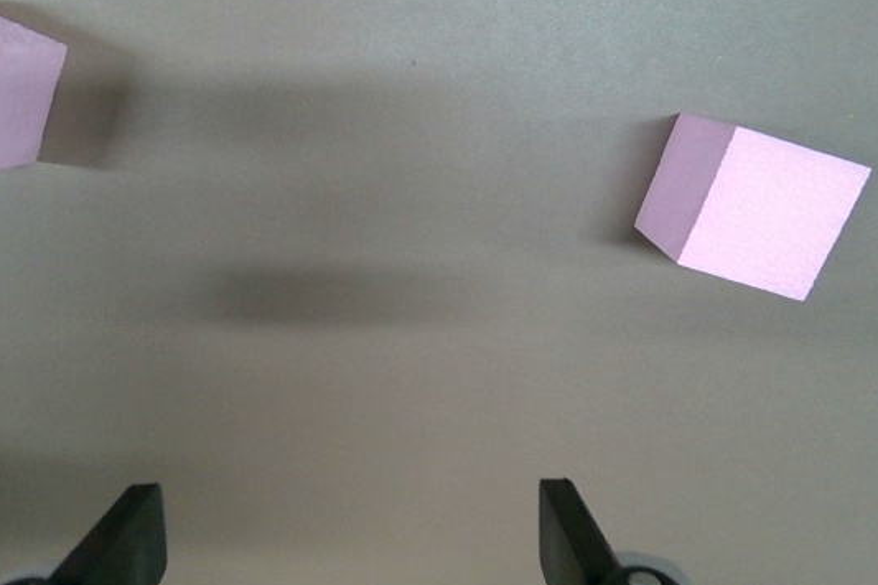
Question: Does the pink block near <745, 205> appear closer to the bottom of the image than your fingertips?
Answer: No

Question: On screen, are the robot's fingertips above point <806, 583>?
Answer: Yes

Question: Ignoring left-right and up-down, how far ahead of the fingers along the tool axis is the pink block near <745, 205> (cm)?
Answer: Around 9.7 centimeters

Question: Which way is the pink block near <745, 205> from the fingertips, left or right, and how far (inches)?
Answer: Right: 6.0 inches

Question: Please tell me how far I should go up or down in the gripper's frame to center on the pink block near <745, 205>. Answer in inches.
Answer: Up: 2.7 inches

